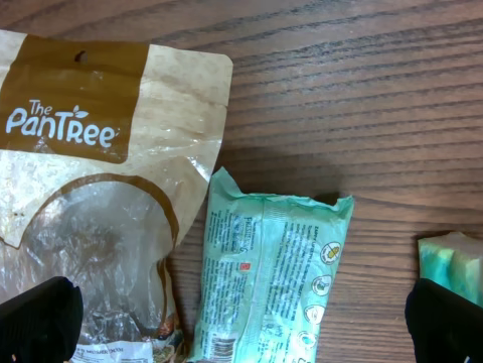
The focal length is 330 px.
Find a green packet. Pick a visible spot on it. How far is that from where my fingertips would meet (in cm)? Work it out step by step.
Where the fingertips would meet: at (230, 297), depth ≈ 9.5 cm
Green packet: at (276, 235), depth ≈ 16.7 cm
Forward = object depth - fingertip depth = 16.7 - 9.5 = 7.2 cm
Right of the fingertips ≈ 2.2 cm
Down from the fingertips ≈ -0.7 cm
Distance = √(forward² + right² + down²) = √(7.2² + 2.2² + (-0.7)²) = 7.6 cm
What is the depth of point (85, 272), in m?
0.172
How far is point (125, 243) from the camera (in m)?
0.172
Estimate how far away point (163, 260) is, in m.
0.186
